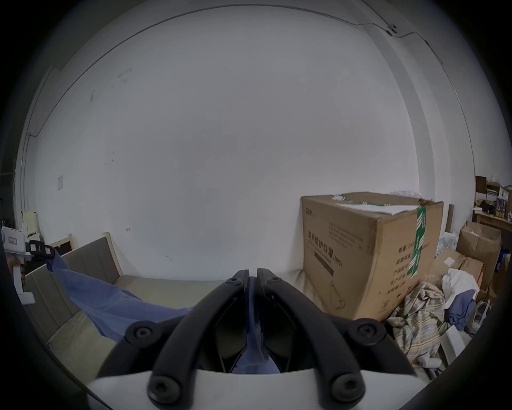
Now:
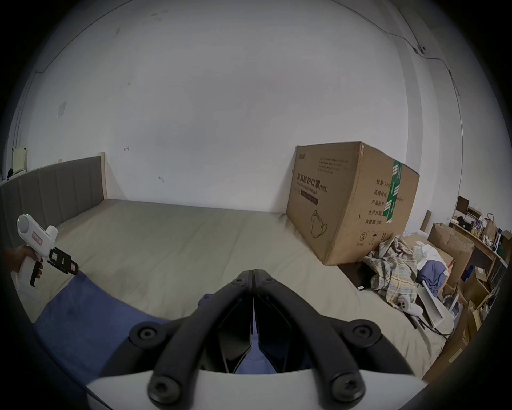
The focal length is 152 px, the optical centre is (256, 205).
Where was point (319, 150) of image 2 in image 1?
[326, 211]
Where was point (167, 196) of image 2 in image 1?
[179, 272]
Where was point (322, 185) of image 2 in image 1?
[336, 257]
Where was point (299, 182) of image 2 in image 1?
[311, 242]
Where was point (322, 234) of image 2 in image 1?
[340, 309]
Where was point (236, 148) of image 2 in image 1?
[235, 217]
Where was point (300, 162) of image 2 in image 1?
[308, 219]
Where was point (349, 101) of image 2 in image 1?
[348, 123]
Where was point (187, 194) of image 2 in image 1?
[198, 270]
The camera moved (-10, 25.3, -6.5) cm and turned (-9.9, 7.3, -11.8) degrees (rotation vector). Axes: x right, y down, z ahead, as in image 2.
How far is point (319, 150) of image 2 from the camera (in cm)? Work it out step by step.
Match in image 1: (326, 211)
Lens distortion: too large to triangulate
Estimated depth ≈ 70.1 cm
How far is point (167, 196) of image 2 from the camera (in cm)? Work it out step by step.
Match in image 1: (179, 272)
Lens distortion: too large to triangulate
Estimated depth ≈ 97.6 cm
